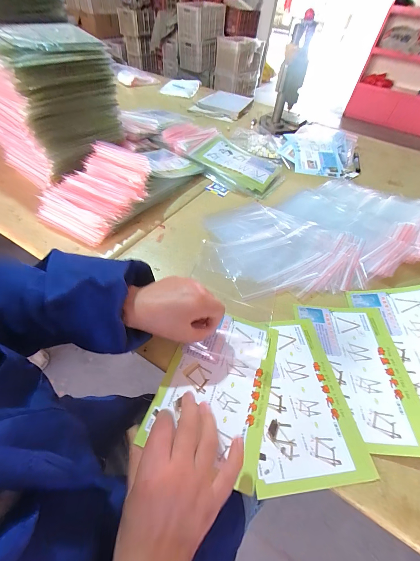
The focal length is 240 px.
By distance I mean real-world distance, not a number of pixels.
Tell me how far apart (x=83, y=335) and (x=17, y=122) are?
1.605 ft

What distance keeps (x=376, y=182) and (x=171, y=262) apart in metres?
0.68

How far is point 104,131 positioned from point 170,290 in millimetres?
529

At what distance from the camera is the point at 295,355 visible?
0.37 meters

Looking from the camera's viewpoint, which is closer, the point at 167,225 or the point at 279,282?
the point at 279,282

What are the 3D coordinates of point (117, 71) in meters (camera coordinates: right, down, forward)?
(-0.434, -0.977, 1.138)

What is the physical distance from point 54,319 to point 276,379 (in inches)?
11.77

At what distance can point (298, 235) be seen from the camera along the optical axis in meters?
0.53

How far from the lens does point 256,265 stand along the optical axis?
47.1 centimetres

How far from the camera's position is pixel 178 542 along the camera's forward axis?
20.5 cm

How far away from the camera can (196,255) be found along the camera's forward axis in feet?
1.57

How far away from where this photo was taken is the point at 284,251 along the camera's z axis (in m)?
0.49

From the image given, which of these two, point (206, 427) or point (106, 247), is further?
point (106, 247)

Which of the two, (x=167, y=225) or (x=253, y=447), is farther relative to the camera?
(x=167, y=225)

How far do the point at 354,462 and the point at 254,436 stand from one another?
0.398 feet

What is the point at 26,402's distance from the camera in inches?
8.92

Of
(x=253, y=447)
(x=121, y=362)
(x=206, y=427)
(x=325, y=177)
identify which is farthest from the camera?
(x=121, y=362)

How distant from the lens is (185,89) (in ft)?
3.60

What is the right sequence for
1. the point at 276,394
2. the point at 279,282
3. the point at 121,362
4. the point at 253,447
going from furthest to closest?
the point at 121,362
the point at 279,282
the point at 276,394
the point at 253,447

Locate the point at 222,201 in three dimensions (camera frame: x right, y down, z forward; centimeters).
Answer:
(3.1, -19.8, 61.2)

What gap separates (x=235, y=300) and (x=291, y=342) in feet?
0.37

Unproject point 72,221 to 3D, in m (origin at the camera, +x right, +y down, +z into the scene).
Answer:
(-0.270, -0.115, 0.479)

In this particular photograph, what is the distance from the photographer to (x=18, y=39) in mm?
450
